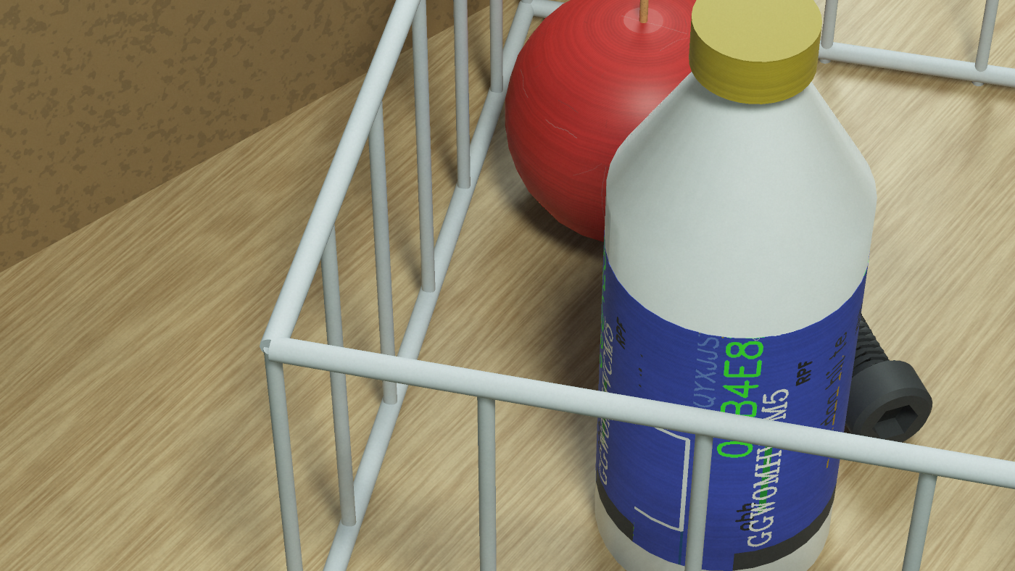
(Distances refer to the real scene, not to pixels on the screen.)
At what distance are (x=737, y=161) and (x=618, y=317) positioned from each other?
2.48 inches

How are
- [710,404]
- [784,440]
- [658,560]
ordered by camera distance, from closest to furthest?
[784,440]
[710,404]
[658,560]

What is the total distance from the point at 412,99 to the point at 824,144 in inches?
10.10

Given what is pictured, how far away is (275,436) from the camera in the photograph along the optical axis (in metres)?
0.613

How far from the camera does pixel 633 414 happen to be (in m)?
0.576

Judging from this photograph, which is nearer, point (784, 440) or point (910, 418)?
point (784, 440)

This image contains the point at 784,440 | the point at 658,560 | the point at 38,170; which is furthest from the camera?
the point at 38,170

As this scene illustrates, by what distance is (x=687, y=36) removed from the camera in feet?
2.457

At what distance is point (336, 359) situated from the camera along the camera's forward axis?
1.925 feet

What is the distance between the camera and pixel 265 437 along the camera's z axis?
0.740 m

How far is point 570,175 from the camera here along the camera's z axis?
2.462 feet

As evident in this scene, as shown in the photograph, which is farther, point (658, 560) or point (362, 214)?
point (362, 214)

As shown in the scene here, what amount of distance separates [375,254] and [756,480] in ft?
0.396

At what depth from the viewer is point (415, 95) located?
0.713 m

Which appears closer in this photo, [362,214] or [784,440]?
[784,440]

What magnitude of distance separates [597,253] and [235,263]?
0.366 feet

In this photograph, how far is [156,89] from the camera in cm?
78.5

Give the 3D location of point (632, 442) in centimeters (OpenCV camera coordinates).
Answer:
(3.3, 4.1, 66.7)

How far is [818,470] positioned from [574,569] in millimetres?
78

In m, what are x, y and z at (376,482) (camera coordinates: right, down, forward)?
(-0.037, 0.056, 0.729)

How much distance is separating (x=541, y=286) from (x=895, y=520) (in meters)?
0.133

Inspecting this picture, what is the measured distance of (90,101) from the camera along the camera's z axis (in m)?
0.769

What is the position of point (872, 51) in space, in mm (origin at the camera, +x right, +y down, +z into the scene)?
(120, -77, 844)
